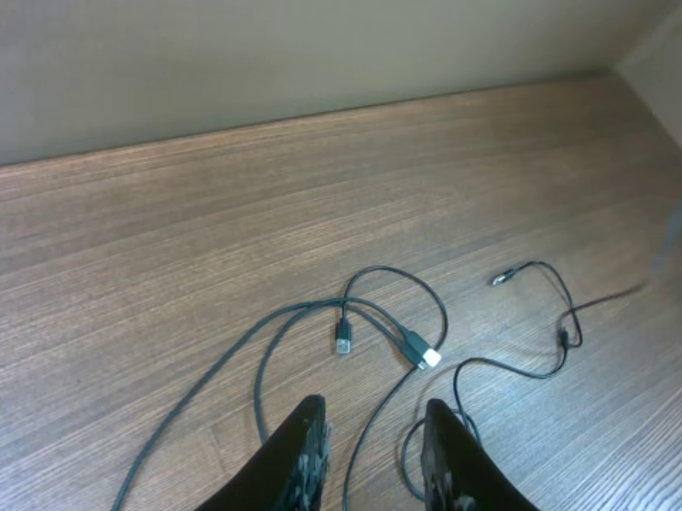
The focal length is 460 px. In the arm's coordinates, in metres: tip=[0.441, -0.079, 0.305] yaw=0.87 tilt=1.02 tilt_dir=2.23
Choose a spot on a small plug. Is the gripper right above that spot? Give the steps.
Small plug: at (343, 328)
Going straight down, the gripper lands at: (240, 492)
Gap right in the image ≈ 0.075 m
Gap up in the image ≈ 0.144 m
Image right, in the arm's axes = (cos(yaw), sin(yaw)) = (cos(0.87), sin(0.87)) = (0.645, 0.764)
Image up, in the arm's axes = (-sin(yaw), cos(yaw)) = (-0.764, 0.645)
Move = gap right * image right + gap up * image up = 0.075 * (0.645, 0.764) + 0.144 * (-0.764, 0.645) = (-0.062, 0.150) m
Target = tip + move = (0.441, -0.079) + (-0.062, 0.150) = (0.379, 0.071) m
Distance to move = sqrt((-0.062)^2 + 0.150^2) = 0.162 m
Lined up (within 0.02 m)? 0.162 >= 0.02, so no
